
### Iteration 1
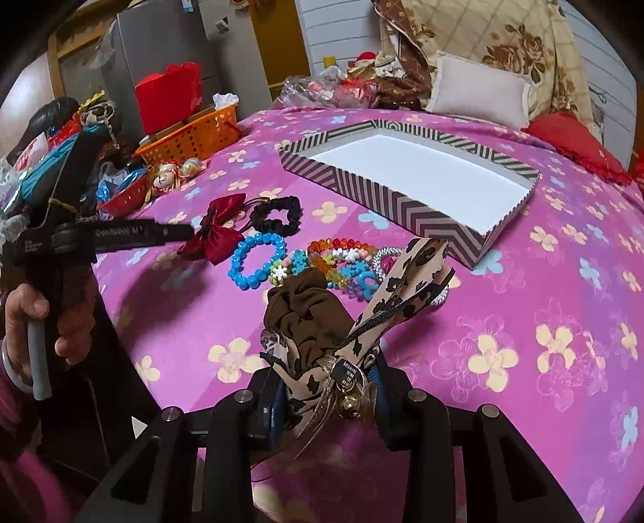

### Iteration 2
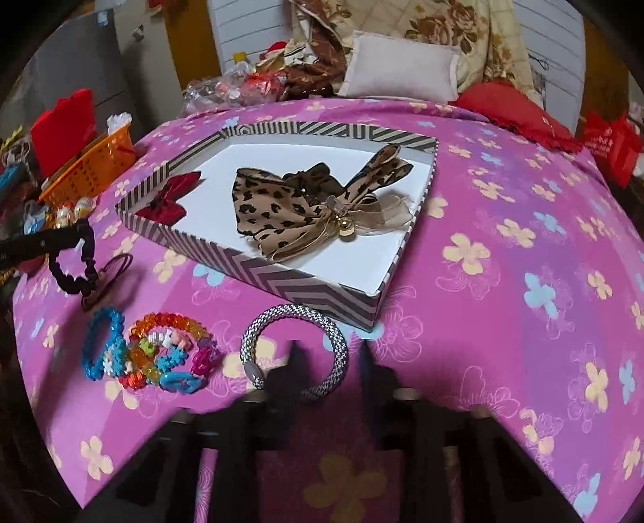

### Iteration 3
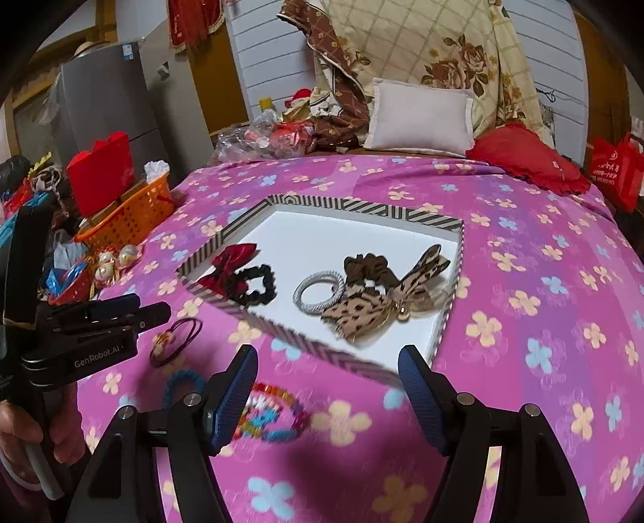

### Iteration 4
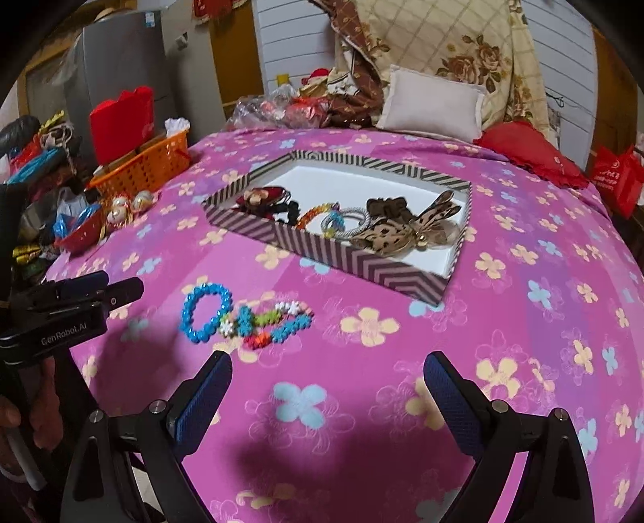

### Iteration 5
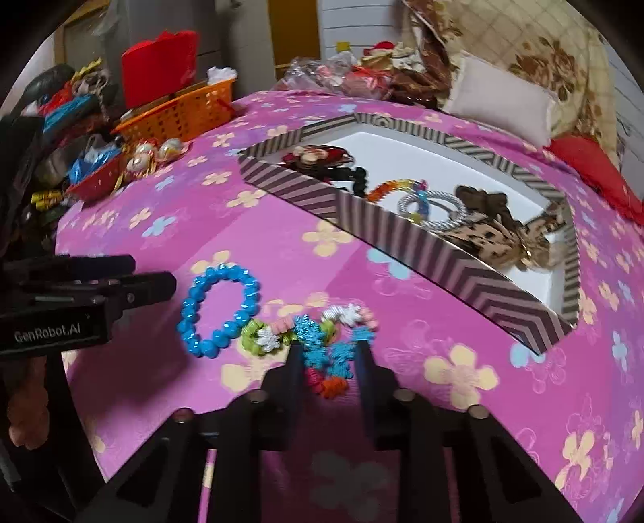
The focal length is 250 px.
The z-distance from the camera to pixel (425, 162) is 26.9 cm.
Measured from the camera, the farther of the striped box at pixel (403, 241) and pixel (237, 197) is pixel (237, 197).
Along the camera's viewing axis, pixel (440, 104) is 63.9 cm out.
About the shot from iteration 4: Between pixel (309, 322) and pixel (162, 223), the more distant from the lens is pixel (162, 223).
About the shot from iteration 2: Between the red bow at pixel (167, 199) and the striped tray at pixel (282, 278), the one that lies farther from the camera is the red bow.
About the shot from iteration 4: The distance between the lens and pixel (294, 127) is 84.0 cm.
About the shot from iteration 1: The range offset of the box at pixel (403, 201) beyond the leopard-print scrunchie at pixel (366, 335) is 9.7 cm.
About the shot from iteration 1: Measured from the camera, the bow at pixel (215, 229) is 24.9 cm away.
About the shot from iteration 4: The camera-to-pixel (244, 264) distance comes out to 26.8 cm.
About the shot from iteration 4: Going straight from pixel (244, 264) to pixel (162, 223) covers 24.9 cm.
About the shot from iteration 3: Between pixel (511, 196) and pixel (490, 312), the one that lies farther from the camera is pixel (511, 196).
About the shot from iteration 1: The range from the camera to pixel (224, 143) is 59.1 cm.
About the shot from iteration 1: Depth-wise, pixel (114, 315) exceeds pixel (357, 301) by 4.1 cm.
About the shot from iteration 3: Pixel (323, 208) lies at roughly 39.0 cm from the camera.
